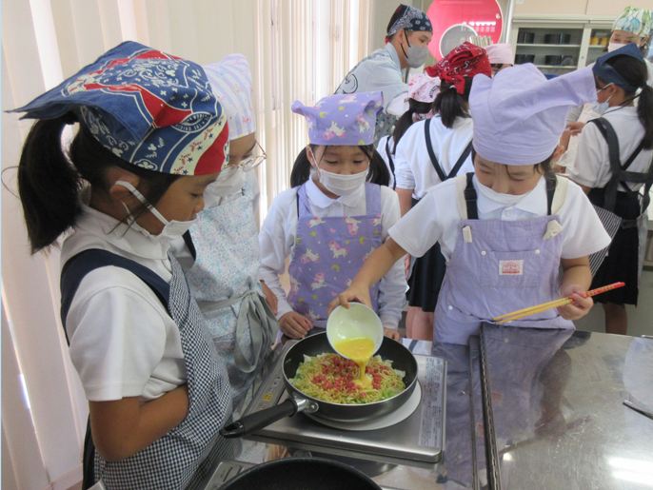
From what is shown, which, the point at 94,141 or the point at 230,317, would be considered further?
the point at 230,317

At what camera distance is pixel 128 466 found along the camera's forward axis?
0.71 meters

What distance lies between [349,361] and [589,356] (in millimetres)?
530

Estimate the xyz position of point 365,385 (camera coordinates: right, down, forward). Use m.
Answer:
(0.08, 0.28, 0.88)

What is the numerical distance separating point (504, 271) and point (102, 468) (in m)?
0.95

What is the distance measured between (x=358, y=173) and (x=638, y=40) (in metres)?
2.77

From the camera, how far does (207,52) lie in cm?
171

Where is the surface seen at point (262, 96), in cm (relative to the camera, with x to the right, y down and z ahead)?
(-34, -78, 233)

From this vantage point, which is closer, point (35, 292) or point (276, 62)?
point (35, 292)

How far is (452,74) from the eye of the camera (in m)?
1.85

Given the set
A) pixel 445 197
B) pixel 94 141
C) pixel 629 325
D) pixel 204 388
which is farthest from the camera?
pixel 629 325

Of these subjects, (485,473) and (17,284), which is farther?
(17,284)

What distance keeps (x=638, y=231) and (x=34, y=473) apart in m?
2.64

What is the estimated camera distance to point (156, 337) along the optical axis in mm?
640

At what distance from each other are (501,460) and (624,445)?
0.69 ft

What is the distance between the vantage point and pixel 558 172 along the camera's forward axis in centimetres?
292

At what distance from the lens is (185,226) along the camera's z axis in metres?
0.72

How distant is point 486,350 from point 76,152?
0.89 meters

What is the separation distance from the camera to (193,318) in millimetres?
762

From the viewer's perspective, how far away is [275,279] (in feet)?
4.51

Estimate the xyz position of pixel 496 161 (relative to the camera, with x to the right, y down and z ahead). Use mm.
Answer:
(392, -193, 1022)

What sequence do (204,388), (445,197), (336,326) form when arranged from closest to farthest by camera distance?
1. (204,388)
2. (336,326)
3. (445,197)

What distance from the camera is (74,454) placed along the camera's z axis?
1.48 meters
